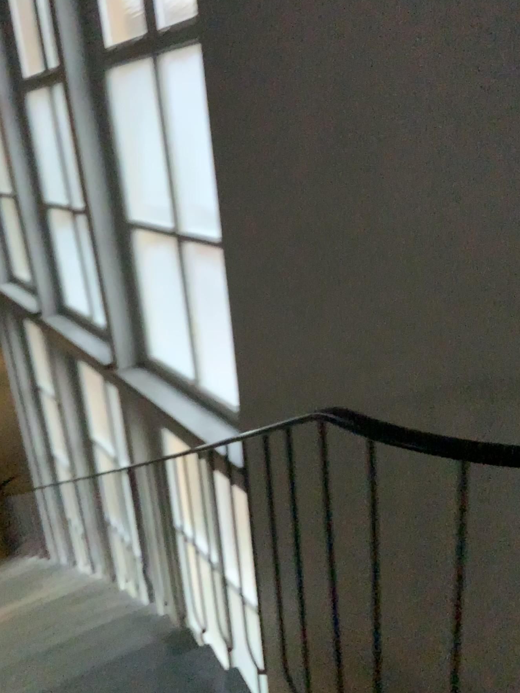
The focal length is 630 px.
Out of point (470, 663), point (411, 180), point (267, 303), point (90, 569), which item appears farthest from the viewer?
point (90, 569)

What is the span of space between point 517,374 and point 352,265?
553 millimetres

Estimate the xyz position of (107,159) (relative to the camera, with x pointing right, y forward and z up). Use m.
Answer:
(-0.86, 3.58, 1.06)

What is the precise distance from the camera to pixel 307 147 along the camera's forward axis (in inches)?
69.5

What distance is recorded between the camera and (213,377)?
126 inches

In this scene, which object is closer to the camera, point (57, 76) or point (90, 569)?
point (57, 76)

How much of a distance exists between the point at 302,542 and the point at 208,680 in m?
0.56

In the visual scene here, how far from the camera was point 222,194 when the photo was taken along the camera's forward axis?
2.22 metres

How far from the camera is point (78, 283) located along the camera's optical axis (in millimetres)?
4095

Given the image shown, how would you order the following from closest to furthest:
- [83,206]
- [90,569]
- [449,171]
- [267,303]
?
[449,171] → [267,303] → [83,206] → [90,569]

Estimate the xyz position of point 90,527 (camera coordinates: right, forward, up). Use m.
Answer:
(-1.30, 4.89, -1.39)

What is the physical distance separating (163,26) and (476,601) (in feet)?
8.77

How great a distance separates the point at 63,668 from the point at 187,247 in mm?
2029

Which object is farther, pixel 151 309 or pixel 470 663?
pixel 151 309

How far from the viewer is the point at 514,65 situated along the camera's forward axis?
1188mm

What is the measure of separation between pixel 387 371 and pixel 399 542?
531 mm

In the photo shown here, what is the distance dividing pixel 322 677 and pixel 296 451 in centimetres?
92

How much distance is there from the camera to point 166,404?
11.5 feet

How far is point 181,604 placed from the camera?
286 centimetres

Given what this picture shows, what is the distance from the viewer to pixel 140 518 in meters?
3.60

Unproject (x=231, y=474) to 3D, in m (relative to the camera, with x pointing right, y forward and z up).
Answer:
(-0.12, 2.62, -0.53)

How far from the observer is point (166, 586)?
3002mm
